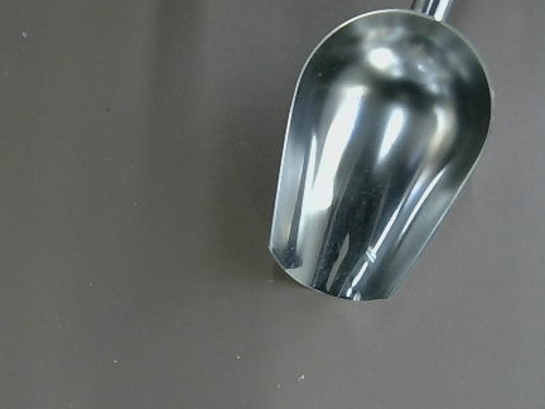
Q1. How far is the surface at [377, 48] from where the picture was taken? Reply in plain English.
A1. Relative to the camera, the surface at [377, 48] sits at a depth of 29.3 centimeters.

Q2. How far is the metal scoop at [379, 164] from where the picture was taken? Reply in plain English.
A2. Relative to the camera, the metal scoop at [379, 164] sits at a depth of 30.1 centimeters.

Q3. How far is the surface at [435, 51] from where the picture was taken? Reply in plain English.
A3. Relative to the camera, the surface at [435, 51] sits at a depth of 28.9 centimeters.

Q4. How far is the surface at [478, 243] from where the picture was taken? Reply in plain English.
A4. Relative to the camera, the surface at [478, 243] sits at a depth of 31.6 centimeters.

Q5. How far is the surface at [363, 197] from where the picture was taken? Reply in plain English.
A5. Relative to the camera, the surface at [363, 197] sits at a depth of 30.2 centimeters.

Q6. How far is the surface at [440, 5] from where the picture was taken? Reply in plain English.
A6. Relative to the camera, the surface at [440, 5] sits at a depth of 28.7 centimeters.

